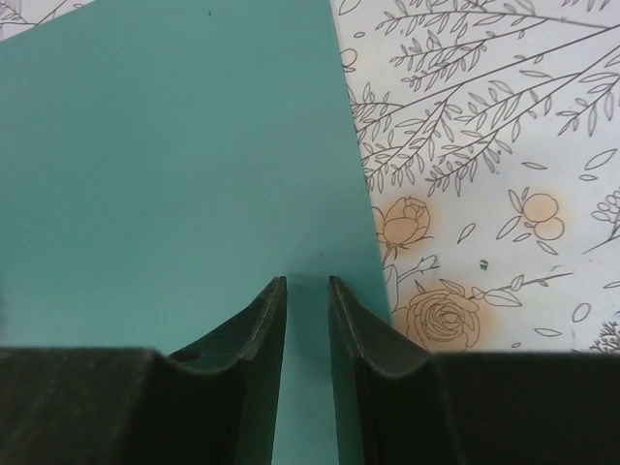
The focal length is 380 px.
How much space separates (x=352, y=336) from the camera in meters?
0.087

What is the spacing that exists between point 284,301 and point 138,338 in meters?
0.101

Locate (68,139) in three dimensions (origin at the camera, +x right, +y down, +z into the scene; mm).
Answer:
(-124, -50, 193)

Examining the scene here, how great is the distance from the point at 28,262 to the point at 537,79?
0.848ft

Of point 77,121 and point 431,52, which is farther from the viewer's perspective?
point 77,121

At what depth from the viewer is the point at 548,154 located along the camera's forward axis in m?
0.122

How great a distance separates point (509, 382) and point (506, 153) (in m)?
0.114

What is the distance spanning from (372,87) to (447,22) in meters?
0.031

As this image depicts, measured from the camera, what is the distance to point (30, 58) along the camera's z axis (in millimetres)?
194

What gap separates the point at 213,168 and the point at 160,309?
2.97 inches

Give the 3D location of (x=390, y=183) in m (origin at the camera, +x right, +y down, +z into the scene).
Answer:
(0.030, -0.020, 0.141)

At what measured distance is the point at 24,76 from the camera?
0.198m

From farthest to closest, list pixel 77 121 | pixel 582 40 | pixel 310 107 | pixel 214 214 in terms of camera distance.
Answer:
pixel 77 121, pixel 214 214, pixel 310 107, pixel 582 40

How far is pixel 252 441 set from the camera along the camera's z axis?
0.072 m

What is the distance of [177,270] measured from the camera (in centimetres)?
18.0

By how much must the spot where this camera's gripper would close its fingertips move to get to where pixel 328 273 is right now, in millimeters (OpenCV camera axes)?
(9, -4, 5)

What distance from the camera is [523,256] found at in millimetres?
129

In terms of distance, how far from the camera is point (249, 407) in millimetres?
67

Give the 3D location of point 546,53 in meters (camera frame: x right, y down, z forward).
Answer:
(0.074, -0.058, 0.118)

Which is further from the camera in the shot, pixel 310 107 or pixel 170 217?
pixel 170 217

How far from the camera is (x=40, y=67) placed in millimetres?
193

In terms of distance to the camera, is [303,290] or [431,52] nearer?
[431,52]

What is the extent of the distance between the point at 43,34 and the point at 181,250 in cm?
13.1

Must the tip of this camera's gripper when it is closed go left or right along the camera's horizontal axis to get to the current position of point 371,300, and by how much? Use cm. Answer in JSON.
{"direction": "right", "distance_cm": 2.5}

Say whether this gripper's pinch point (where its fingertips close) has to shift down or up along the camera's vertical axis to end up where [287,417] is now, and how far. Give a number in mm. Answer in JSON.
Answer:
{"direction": "down", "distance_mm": 61}

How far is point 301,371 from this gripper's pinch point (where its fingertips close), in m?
0.042

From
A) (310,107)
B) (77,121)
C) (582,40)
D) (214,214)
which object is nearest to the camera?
(582,40)
